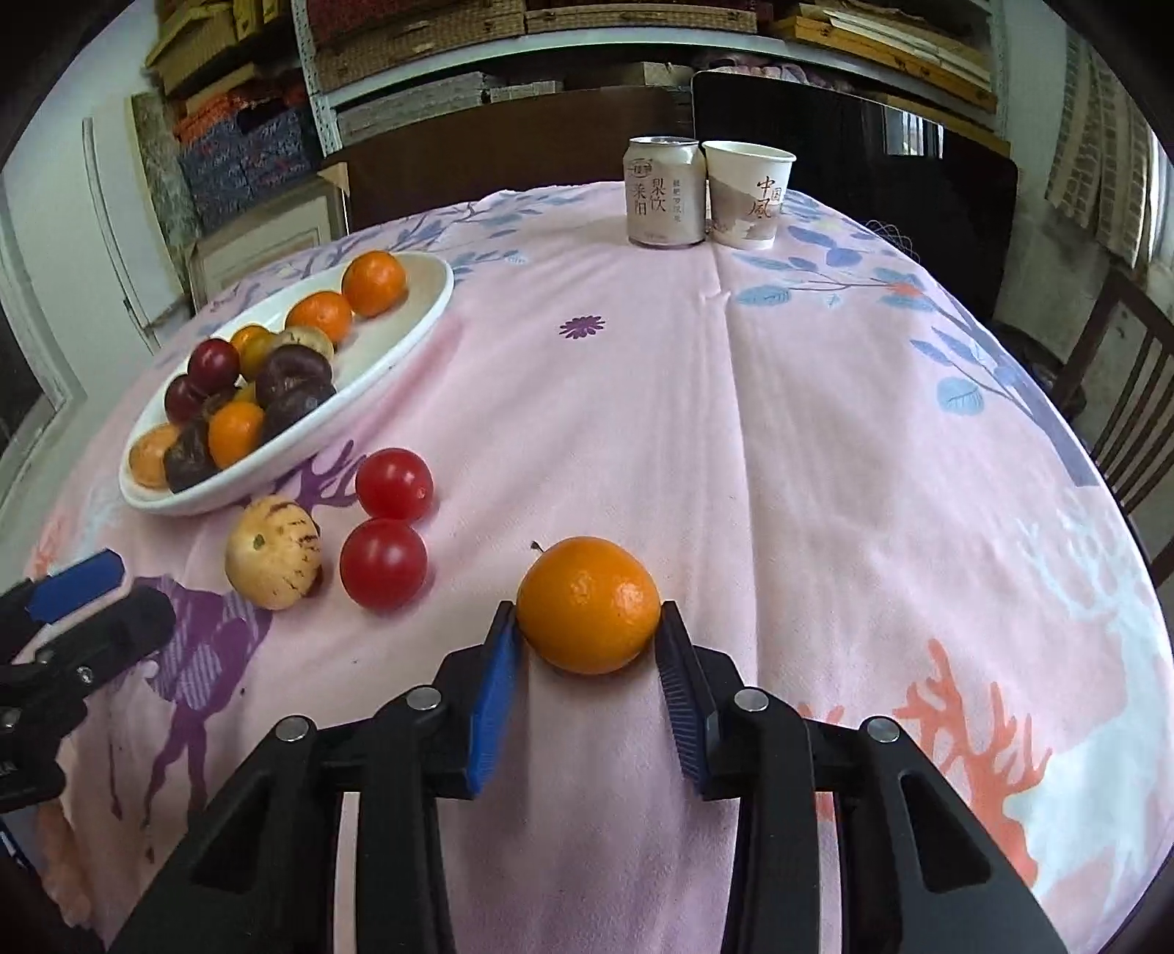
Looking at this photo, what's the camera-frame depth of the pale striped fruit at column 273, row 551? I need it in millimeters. roughly 127 millimeters
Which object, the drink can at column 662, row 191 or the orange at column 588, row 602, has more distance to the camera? the drink can
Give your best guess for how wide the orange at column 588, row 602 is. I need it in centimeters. roughly 4 centimeters
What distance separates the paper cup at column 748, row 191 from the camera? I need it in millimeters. roughly 261 millimeters
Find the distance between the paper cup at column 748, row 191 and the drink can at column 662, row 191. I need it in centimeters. roughly 6 centimeters
